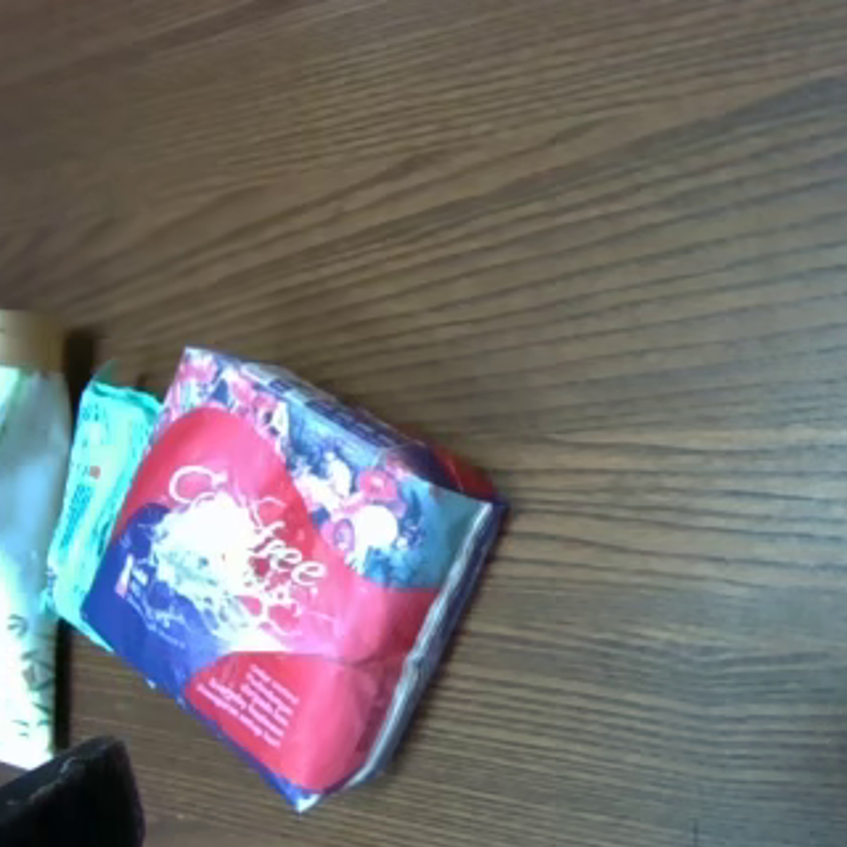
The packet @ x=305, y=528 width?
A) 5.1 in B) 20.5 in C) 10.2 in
A
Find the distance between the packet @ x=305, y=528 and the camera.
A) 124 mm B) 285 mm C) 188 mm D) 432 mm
B
